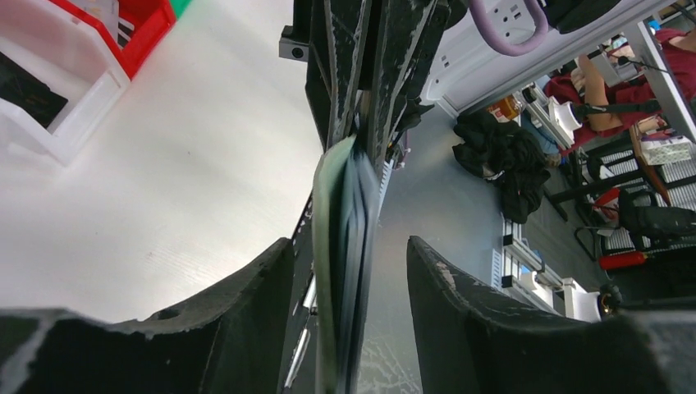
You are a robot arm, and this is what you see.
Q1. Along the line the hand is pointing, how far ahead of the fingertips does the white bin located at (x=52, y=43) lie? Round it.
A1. Around 27 centimeters to go.

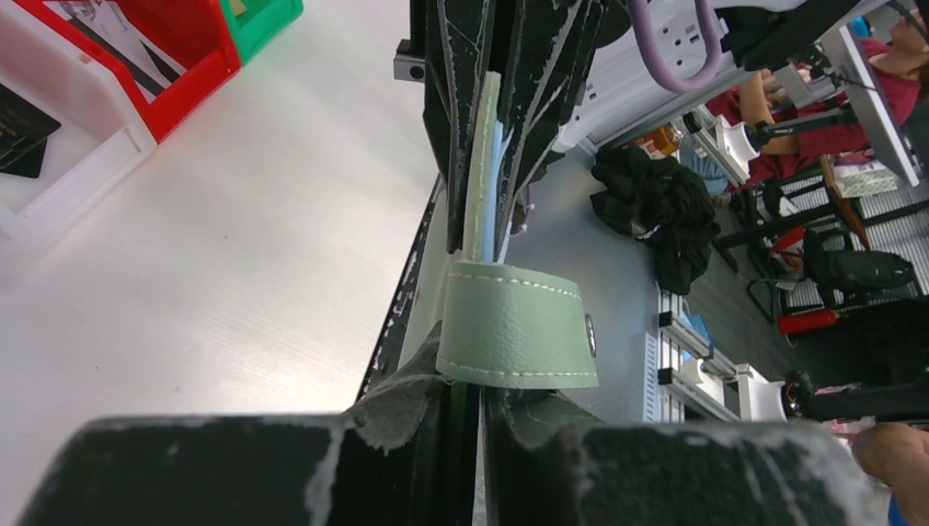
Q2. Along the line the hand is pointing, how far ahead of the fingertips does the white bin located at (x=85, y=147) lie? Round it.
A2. Around 23 centimeters to go.

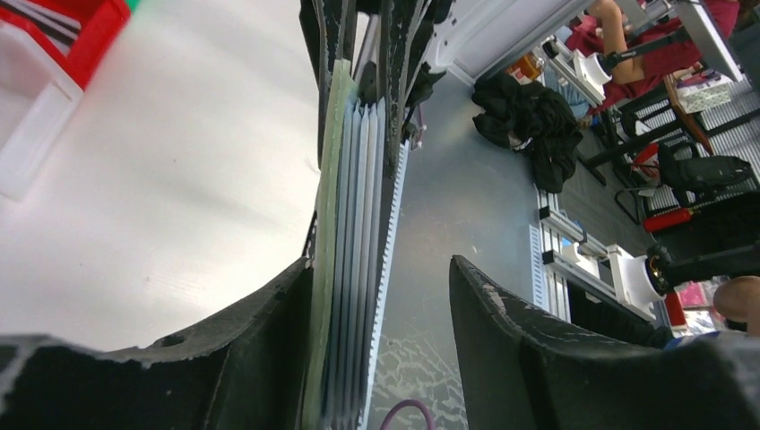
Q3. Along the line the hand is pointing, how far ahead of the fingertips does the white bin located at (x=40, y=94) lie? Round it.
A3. Around 21 centimeters to go.

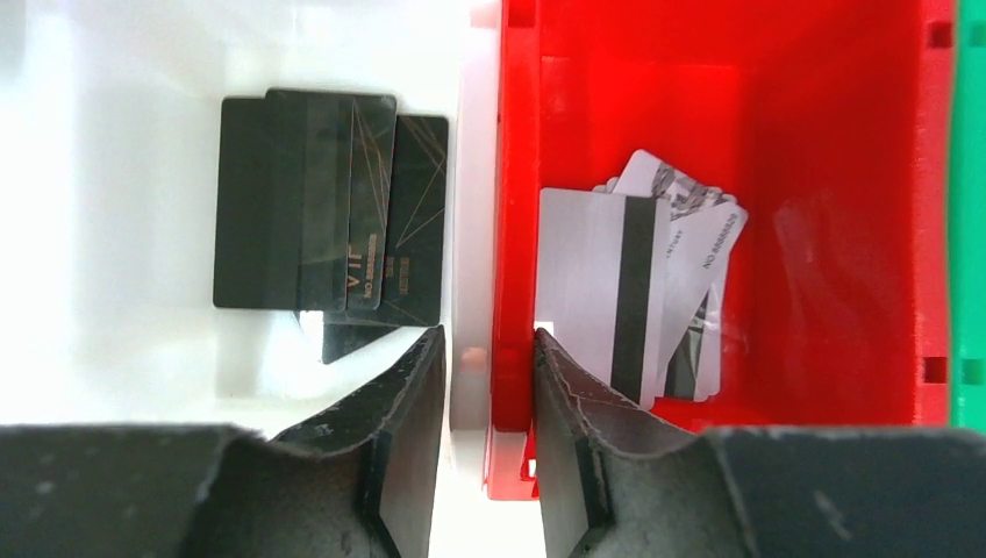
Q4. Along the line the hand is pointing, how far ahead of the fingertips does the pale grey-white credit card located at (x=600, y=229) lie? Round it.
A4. Around 7 centimeters to go.

